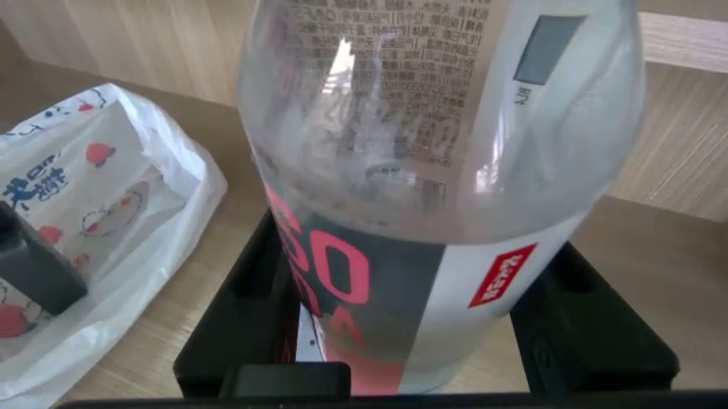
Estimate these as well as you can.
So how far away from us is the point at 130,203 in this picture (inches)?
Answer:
17.9 in
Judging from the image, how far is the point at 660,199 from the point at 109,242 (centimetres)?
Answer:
63.1 cm
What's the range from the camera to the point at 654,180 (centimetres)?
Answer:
40.7 cm
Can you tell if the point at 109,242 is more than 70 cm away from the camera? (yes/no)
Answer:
No
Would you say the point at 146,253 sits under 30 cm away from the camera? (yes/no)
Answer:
No
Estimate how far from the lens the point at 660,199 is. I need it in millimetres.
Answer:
419 mm
